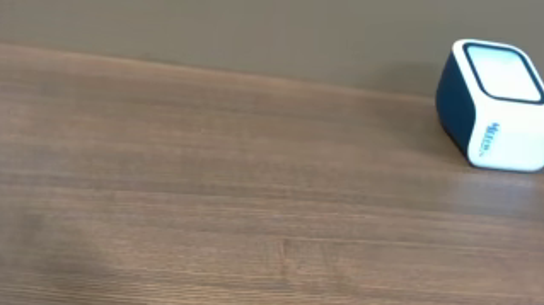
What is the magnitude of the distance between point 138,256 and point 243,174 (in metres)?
0.128

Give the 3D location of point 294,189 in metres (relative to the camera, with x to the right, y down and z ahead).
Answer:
(0.018, 0.030, 0.454)

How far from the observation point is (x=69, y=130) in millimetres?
473

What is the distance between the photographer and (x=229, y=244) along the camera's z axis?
1.258 ft

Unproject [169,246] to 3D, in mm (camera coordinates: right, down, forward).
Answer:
(-69, 63, 371)

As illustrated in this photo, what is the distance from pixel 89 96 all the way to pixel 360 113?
0.278 metres

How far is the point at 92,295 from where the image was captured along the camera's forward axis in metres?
0.323

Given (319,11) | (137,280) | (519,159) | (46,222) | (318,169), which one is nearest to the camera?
(137,280)

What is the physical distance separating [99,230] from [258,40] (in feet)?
1.055

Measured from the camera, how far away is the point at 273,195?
443 millimetres

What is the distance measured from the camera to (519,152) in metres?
0.531

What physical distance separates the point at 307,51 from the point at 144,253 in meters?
0.347

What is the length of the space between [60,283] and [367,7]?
1.422 ft

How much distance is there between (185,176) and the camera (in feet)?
1.460

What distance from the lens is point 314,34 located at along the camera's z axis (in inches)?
24.42

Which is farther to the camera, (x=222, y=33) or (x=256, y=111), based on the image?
(x=222, y=33)

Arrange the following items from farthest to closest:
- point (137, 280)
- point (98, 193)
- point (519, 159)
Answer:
point (519, 159) > point (98, 193) > point (137, 280)

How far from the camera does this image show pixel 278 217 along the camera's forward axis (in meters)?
0.420

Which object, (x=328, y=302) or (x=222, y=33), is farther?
(x=222, y=33)

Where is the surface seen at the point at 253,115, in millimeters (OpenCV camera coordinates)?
(-19, -38, 554)

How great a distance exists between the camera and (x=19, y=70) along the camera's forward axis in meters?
0.549

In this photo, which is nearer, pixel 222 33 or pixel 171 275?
pixel 171 275

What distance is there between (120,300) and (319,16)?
1.301ft
